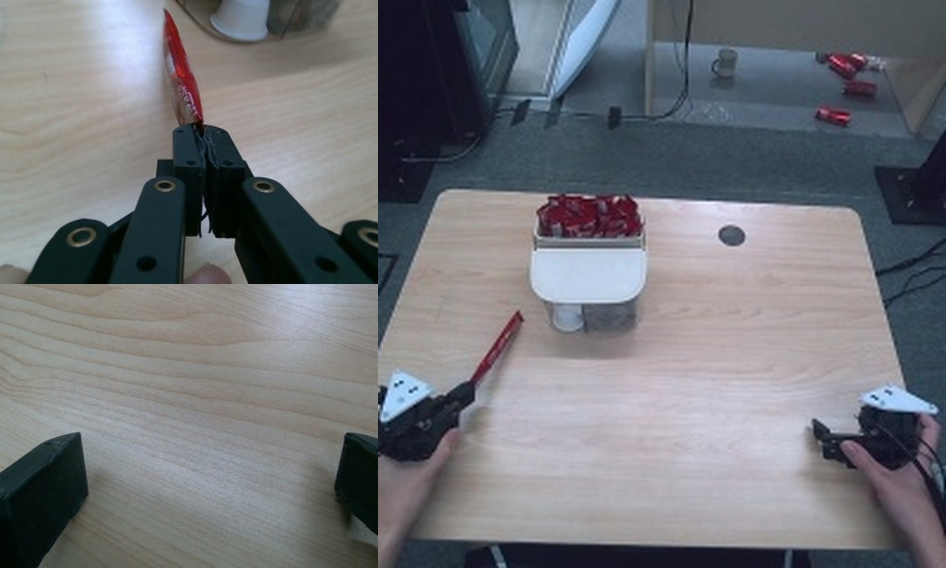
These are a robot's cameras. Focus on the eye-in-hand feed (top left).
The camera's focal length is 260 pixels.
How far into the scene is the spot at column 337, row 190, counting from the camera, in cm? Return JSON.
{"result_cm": 15.6}
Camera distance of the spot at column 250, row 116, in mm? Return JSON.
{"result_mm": 182}
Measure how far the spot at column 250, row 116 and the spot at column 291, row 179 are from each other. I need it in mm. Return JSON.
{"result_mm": 51}
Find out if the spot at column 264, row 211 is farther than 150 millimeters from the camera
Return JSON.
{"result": false}
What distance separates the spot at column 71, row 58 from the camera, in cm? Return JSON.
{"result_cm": 19.1}
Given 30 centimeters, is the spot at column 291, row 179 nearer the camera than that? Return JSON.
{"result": true}
